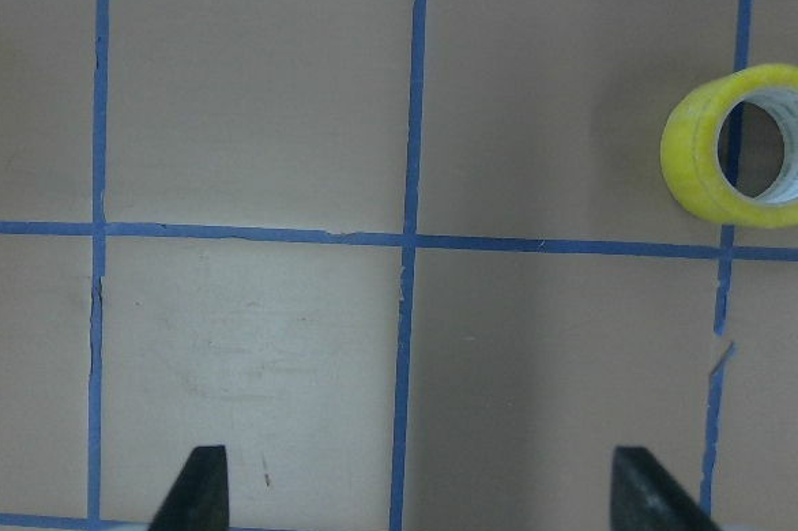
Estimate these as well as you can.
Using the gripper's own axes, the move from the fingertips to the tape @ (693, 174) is 21.2 centimetres to the right, 6.7 centimetres up and 28.7 centimetres forward.
